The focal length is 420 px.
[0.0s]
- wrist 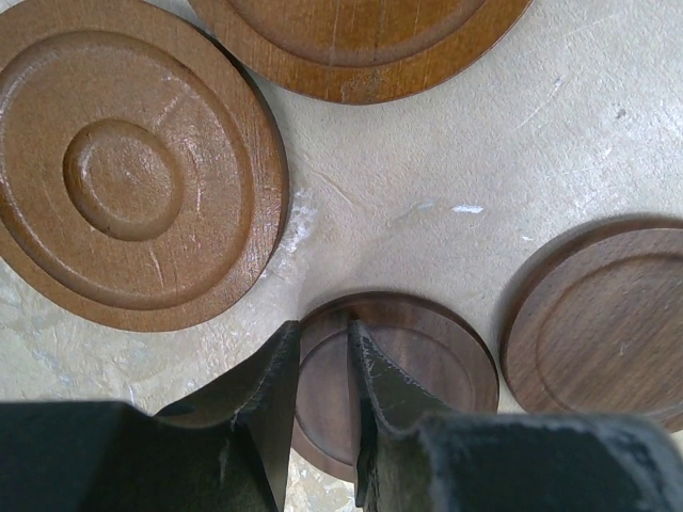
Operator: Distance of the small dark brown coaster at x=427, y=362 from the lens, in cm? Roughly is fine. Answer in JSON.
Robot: {"value_cm": 16}
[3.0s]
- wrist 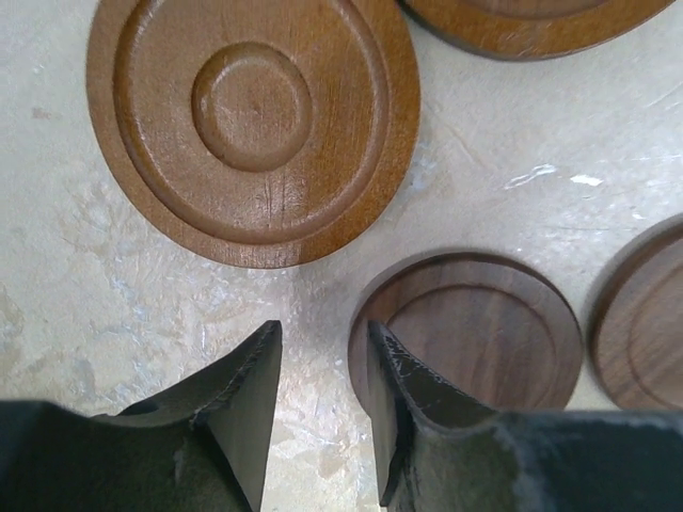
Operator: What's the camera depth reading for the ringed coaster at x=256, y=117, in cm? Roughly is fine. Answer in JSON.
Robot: {"value_cm": 14}
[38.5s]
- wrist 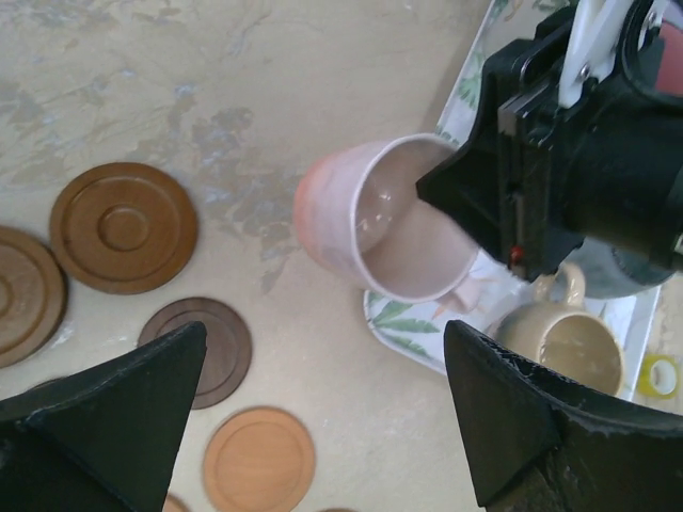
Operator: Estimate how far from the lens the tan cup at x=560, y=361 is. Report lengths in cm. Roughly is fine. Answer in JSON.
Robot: {"value_cm": 39}
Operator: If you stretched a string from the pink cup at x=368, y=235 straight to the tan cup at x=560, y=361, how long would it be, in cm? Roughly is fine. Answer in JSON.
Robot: {"value_cm": 24}
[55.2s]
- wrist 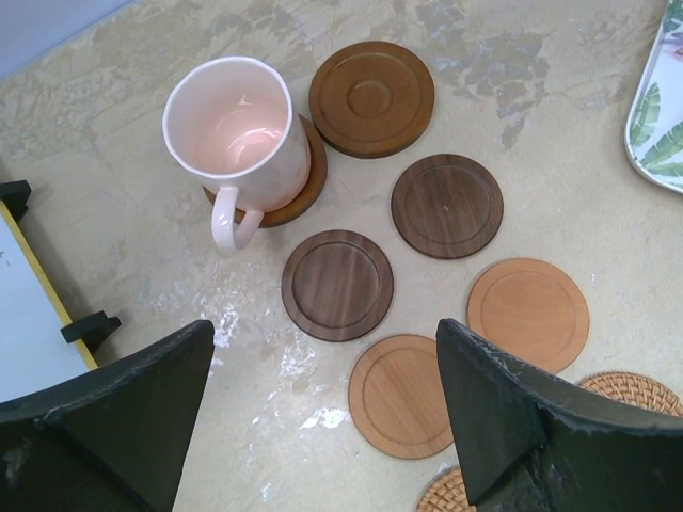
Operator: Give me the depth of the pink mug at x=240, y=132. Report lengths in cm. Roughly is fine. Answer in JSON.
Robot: {"value_cm": 34}
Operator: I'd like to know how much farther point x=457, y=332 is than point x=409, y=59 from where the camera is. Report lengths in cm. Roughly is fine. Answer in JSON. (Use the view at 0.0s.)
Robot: {"value_cm": 3}
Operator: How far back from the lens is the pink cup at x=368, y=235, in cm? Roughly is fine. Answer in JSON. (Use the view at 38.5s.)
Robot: {"value_cm": 29}
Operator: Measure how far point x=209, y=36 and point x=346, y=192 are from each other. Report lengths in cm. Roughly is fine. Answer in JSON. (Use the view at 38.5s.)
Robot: {"value_cm": 29}
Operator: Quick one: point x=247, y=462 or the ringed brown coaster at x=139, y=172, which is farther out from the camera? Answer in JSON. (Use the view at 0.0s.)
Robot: {"value": "ringed brown coaster at x=139, y=172"}
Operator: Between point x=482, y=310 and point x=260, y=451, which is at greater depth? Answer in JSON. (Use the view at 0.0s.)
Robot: {"value": "point x=482, y=310"}
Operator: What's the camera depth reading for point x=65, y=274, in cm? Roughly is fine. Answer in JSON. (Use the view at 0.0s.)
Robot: {"value_cm": 15}
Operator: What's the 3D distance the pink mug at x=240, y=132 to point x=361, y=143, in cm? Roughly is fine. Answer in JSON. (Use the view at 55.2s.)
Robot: {"value_cm": 10}
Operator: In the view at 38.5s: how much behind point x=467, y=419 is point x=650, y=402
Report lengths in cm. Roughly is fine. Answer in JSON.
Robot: {"value_cm": 33}
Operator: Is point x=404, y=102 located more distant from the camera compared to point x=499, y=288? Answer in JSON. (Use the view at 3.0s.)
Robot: {"value": false}
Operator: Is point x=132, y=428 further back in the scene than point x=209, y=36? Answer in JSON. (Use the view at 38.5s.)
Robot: {"value": false}
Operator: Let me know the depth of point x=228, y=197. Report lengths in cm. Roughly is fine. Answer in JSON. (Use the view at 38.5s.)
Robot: {"value_cm": 37}
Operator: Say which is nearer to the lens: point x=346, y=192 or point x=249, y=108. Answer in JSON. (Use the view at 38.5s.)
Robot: {"value": "point x=346, y=192"}
